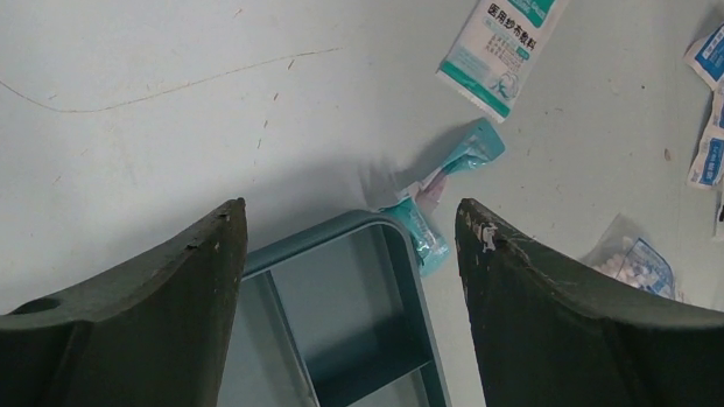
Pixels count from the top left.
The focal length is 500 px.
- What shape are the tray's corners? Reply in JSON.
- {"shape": "rounded"}
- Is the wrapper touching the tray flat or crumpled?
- Crumpled and twisted
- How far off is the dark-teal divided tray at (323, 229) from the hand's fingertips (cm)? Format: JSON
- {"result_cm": 13.1}
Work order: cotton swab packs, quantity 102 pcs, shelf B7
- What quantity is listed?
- 102 pcs
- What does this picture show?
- Two dark gripper fingers reach over a scuffed white surface with a divided grey-green tray, a crumpled teal and white wrapper, and several small packets around it.
